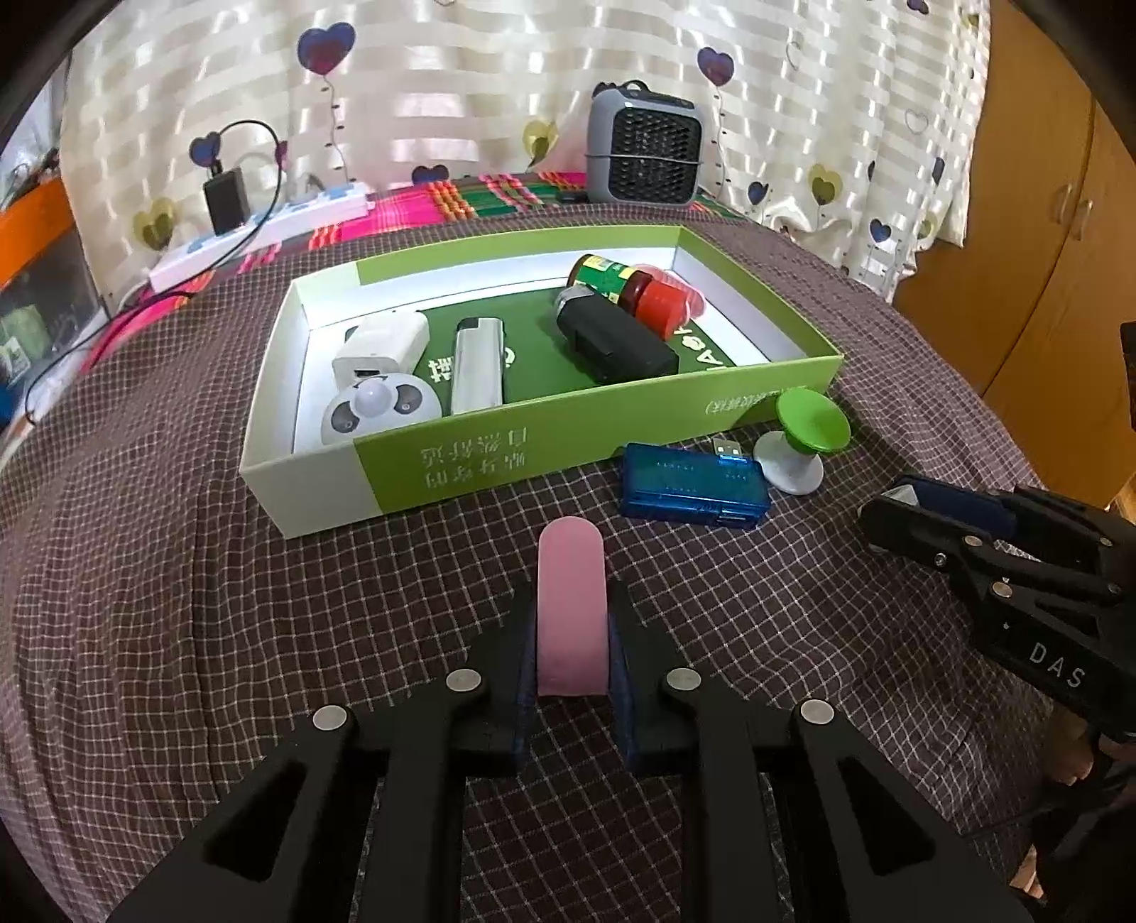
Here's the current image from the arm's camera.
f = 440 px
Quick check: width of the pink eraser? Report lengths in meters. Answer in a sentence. I'd say 0.017 meters.
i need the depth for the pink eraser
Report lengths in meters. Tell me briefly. Close to 0.115 meters.
